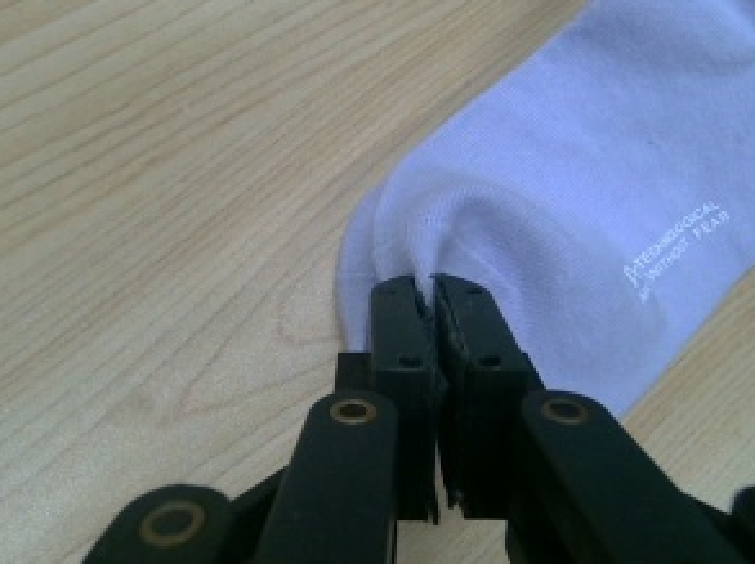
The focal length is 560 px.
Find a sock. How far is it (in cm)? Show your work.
Position in the image: (702, 114)
Endpoints: (526, 61), (737, 276)
Size in pixels = √((737 − 526)² + (276 − 61)²) = 301 px
True size ≈ 8.4 cm
Depth = focal length × true size ÷ size in pixels = 560 × 8.4 ÷ 301 = 15.6 cm
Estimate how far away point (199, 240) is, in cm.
14.0
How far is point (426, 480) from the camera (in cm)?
7.8
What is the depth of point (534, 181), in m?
0.140
